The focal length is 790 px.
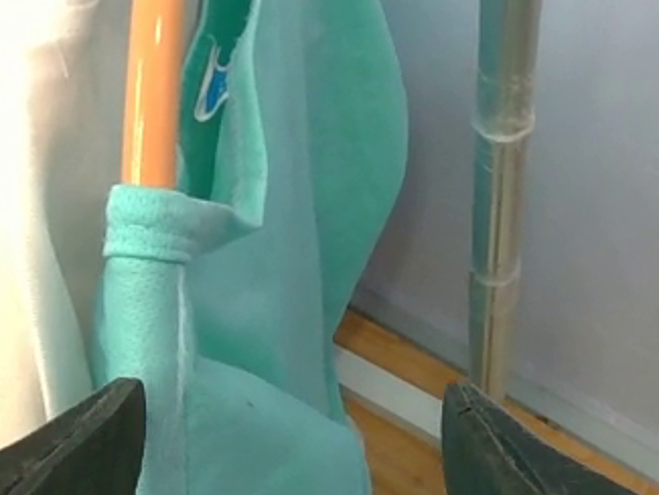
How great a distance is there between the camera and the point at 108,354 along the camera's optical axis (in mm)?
161

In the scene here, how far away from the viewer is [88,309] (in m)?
0.17

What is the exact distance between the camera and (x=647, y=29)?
1.320 feet

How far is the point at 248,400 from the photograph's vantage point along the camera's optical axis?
185 millimetres

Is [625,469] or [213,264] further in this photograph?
[625,469]

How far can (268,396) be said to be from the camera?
7.81 inches

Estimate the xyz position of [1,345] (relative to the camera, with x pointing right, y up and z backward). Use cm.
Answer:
(-6.5, -1.9, -15.4)

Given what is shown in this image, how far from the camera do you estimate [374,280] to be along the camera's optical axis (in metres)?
0.72

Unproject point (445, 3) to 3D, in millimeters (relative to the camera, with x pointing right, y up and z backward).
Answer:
(69, 144, -477)

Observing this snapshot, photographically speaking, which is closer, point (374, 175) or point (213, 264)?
point (213, 264)

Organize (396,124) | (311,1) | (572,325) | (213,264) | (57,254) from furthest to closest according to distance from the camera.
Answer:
1. (572,325)
2. (396,124)
3. (311,1)
4. (213,264)
5. (57,254)

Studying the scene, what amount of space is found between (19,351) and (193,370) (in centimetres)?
3.5

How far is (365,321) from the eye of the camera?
68.9 cm

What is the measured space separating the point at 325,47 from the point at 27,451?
0.33 meters

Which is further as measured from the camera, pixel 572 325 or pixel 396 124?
pixel 572 325

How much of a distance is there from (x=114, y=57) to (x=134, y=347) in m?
0.07

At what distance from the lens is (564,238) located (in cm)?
52.9

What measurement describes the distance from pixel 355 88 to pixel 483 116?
0.14 meters

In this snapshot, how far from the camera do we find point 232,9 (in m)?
0.25

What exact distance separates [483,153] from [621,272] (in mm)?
249

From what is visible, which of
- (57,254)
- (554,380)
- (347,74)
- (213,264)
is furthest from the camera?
(554,380)

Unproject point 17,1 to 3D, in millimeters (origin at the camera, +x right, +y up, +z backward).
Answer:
(-68, 53, -174)

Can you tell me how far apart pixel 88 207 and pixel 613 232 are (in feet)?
1.31
